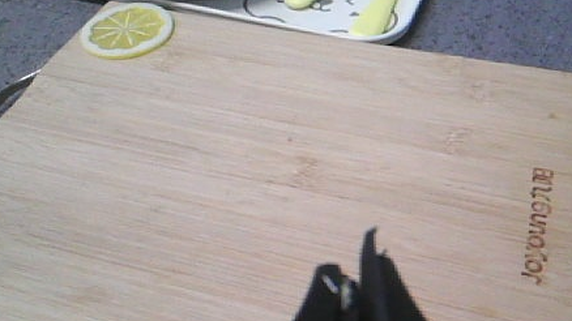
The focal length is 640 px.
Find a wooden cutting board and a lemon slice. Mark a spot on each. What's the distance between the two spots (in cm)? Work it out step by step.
Wooden cutting board: pixel (132, 231), depth ≈ 31.0 cm
Lemon slice: pixel (127, 31), depth ≈ 42.2 cm
Difference in the image plane ≈ 12.1 cm
Depth difference = 42.2 − 31.0 = 11.2 cm
Total distance = √(difference in the image plane² + depth difference²) = √(12.1² + 11.2²) = 16.5 cm
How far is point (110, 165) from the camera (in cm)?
34.1
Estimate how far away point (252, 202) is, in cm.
32.1
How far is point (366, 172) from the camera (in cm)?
33.3
